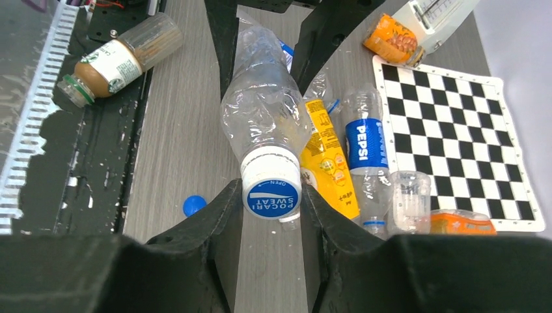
Looking at the picture, what's the actual width of the cap near (271, 176)? Use cm.
Answer: 3 centimeters
What is the true length of the bottle near (120, 61), not its size in pixels? Use cm.
Answer: 17 centimeters
The cap near (271, 176) — depth? Use cm.
Answer: 13 centimeters
